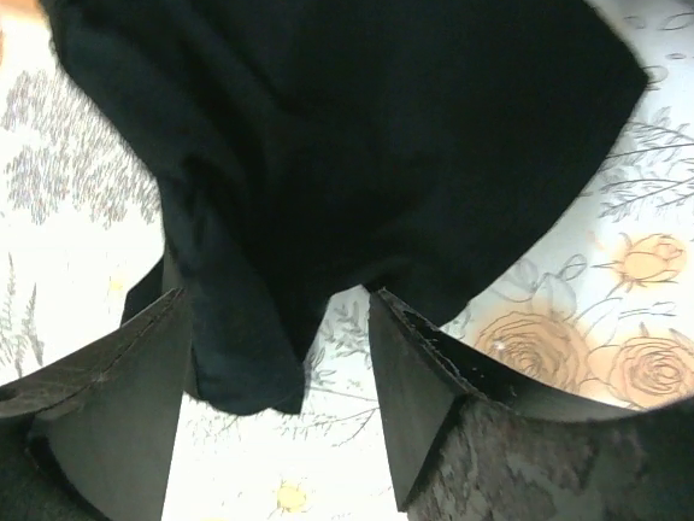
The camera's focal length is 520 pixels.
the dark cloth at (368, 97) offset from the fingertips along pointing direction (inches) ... 3.2
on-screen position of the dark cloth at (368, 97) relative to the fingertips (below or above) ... above
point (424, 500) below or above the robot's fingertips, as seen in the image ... below
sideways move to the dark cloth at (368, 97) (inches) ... right: 1.3
